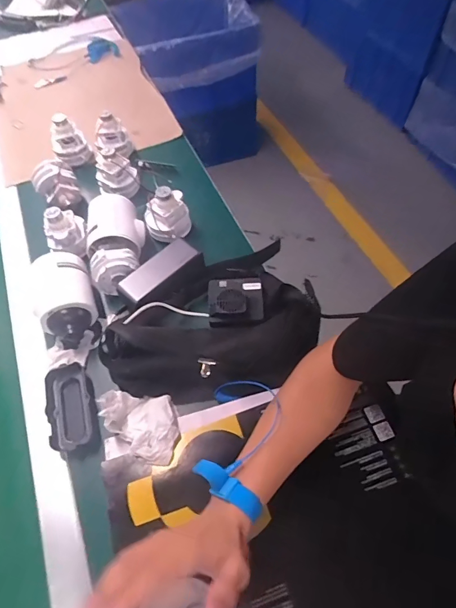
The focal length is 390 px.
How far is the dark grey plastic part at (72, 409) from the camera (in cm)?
50.0
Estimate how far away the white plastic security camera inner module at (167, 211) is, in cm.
63.2
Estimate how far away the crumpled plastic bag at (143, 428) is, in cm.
47.5
